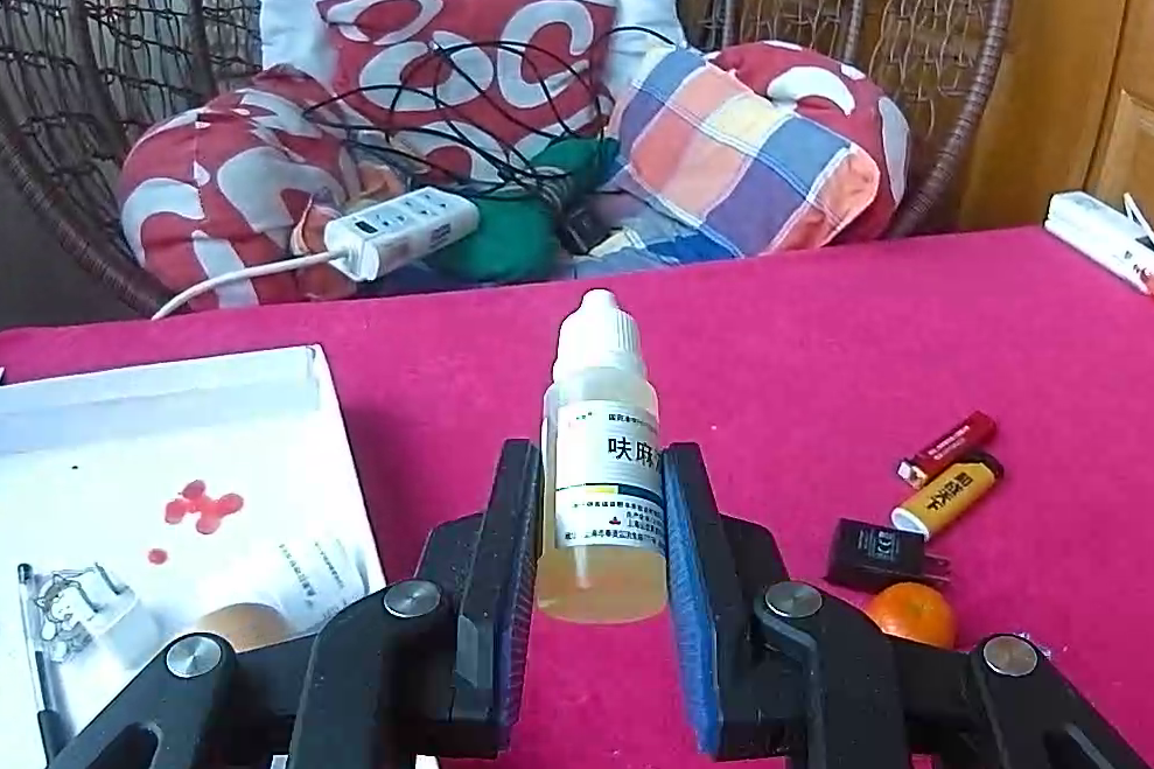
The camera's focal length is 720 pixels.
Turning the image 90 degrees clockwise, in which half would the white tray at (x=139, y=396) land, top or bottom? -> top
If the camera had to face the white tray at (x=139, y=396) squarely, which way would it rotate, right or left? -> left
